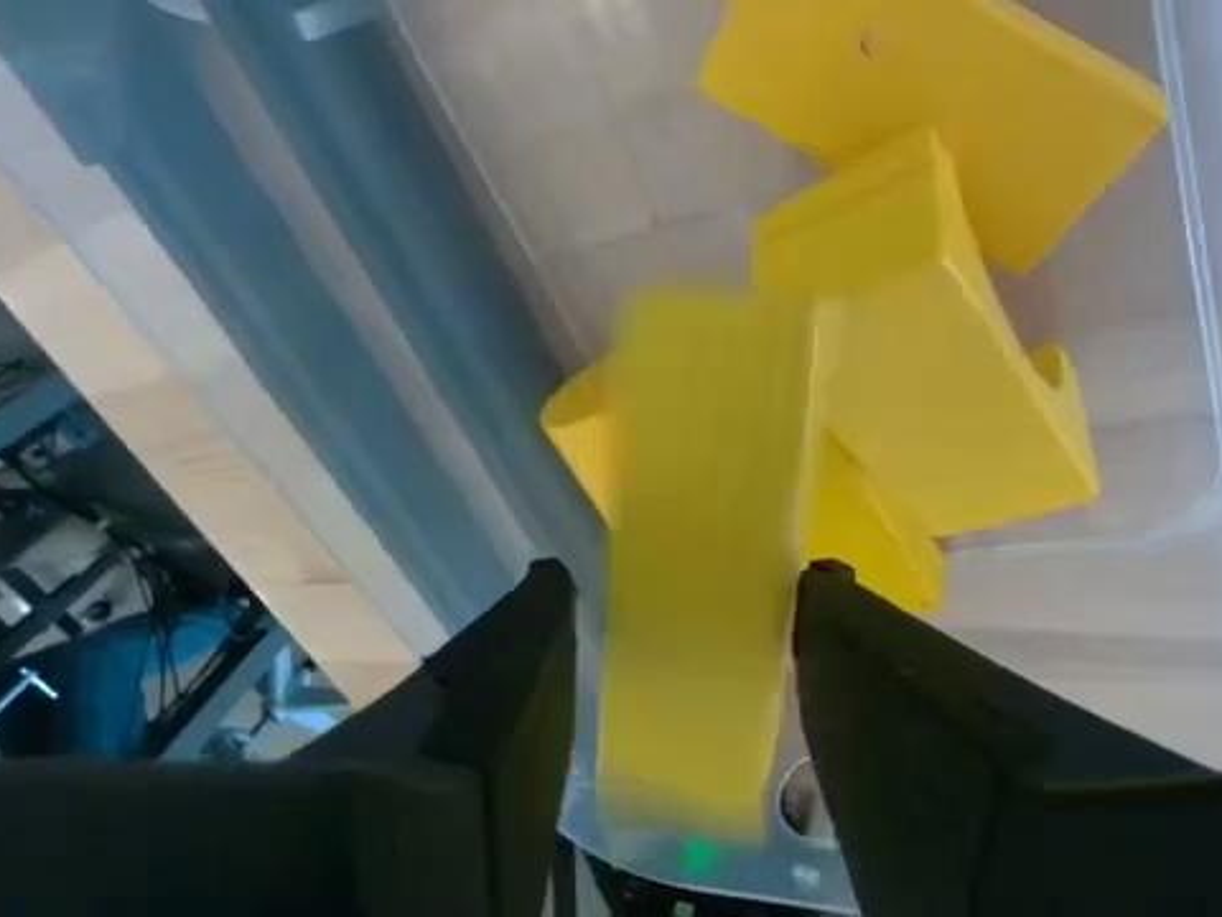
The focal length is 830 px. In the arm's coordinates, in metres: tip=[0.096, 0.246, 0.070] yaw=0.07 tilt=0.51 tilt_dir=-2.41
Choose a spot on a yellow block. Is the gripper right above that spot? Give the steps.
Yellow block: pixel (701, 564)
Going straight down, the gripper lands at: (679, 611)
Gap right in the picture ~ 0.003 m
Gap up in the picture ~ 0.011 m
Picture right, in the arm's axes = (cos(yaw), sin(yaw)) = (cos(0.07), sin(0.07)) = (0.998, 0.070)
Picture up, in the arm's axes = (-sin(yaw), cos(yaw)) = (-0.070, 0.998)
Move = gap right * picture right + gap up * picture up = 0.003 * (0.998, 0.070) + 0.011 * (-0.070, 0.998) = (0.002, 0.011) m
New position = tip + move = (0.096, 0.246) + (0.002, 0.011) = (0.098, 0.257) m
Distance to move = sqrt(0.002**2 + 0.011**2) = 0.011 m
Lined up (within 0.02 m)? 0.011 < 0.02, so yes
